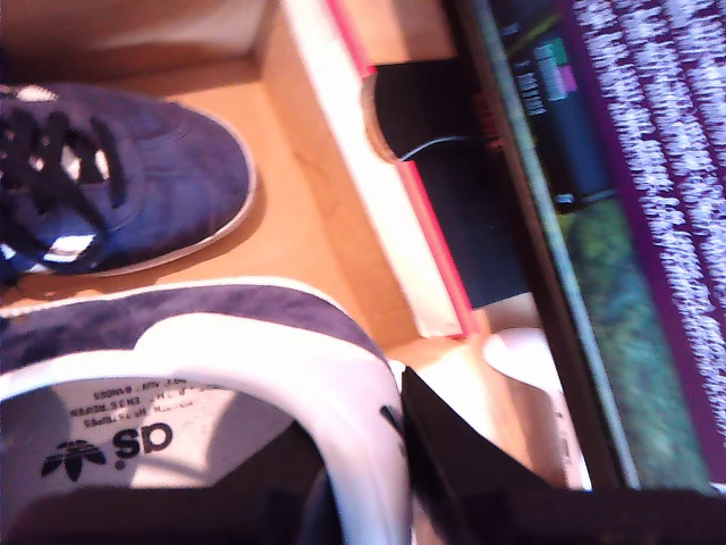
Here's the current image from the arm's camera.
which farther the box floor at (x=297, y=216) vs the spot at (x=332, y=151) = The box floor at (x=297, y=216)
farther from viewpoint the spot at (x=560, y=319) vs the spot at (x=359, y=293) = The spot at (x=359, y=293)
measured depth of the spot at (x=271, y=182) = 33 cm
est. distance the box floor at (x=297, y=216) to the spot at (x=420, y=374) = 13 cm
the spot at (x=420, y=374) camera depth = 35 cm
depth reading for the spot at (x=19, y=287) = 26 cm
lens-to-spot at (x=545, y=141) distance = 23 cm
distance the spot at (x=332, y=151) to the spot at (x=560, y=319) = 15 cm
